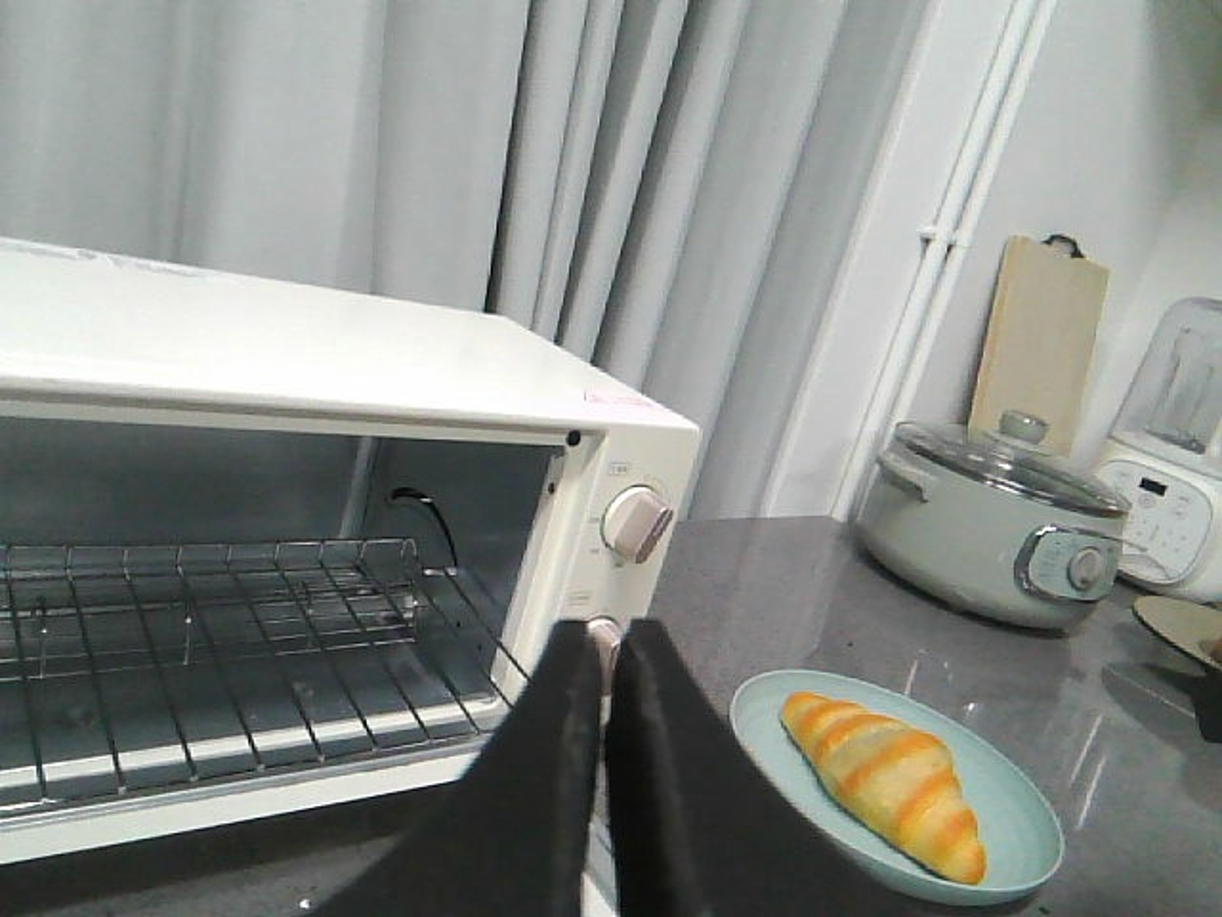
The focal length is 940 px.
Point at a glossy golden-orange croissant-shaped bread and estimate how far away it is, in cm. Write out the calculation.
Position in the image: (884, 768)
Edges: (789, 699), (979, 838)
Apparent size = sqrt((979 - 789)**2 + (838 - 699)**2) = 235 px
Real size ~ 14.0 cm
Depth = focal length * real size / apparent size = 940 * 14.0 / 235 = 56.0 cm
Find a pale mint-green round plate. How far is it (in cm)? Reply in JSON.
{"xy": [1020, 830], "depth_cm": 57.2}
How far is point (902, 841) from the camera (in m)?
0.525
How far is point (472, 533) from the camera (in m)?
0.527
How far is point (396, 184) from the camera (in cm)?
67.9
